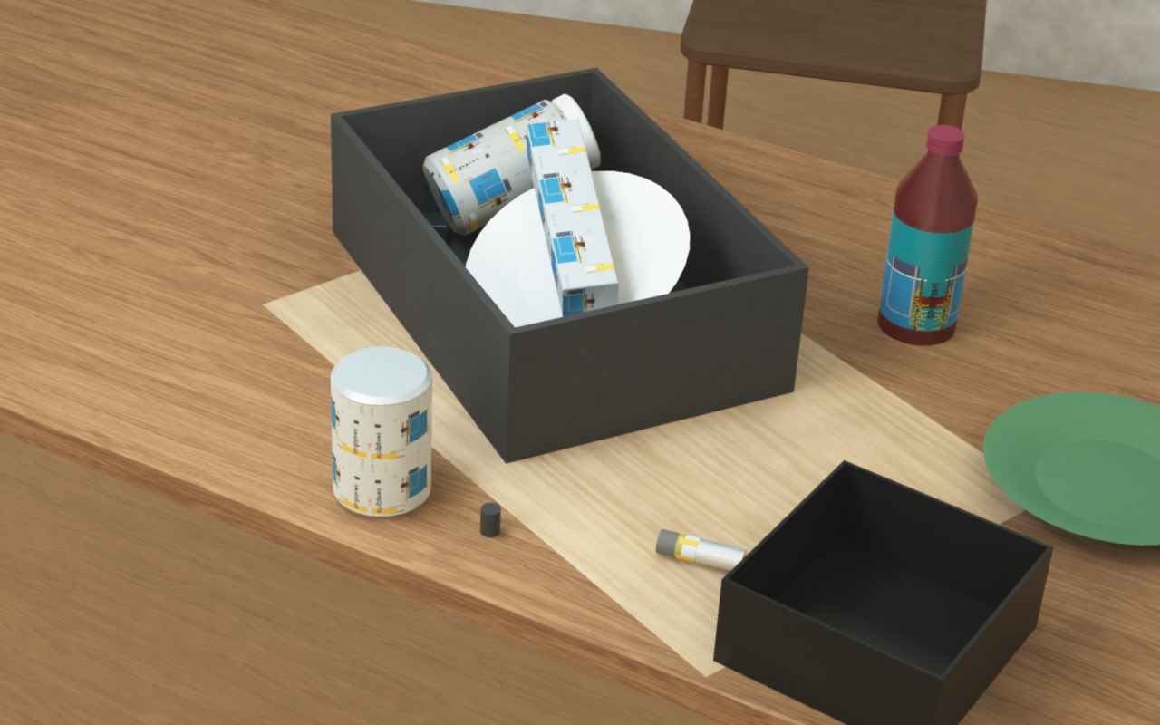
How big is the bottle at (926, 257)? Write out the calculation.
Physical size ≈ 19.3 cm
Edges: (913, 344), (947, 125)
Size in the image = sqrt((947 - 913)^2 + (344 - 125)^2) = 222 px
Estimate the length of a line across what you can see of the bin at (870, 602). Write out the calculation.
Physical size ≈ 19.5 cm
Edges: (749, 552), (1009, 660)
Size in the image = sqrt((1009 - 749)^2 + (660 - 552)^2) = 282 px
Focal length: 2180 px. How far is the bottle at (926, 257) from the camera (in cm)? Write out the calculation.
Depth = focal length * physical size / size in the image = 2180 * 19.3 / 222 = 189.5 cm
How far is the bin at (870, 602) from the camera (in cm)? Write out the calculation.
Depth = focal length * physical size / size in the image = 2180 * 19.5 / 282 = 150.7 cm
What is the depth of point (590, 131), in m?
1.904
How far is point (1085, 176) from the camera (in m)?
3.859
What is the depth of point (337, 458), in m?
1.613
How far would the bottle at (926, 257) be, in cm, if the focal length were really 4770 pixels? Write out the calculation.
Depth = focal length * physical size / size in the image = 4770 * 19.3 / 222 = 414.7 cm
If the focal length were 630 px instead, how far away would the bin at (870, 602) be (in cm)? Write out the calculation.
Depth = focal length * physical size / size in the image = 630 * 19.5 / 282 = 43.6 cm
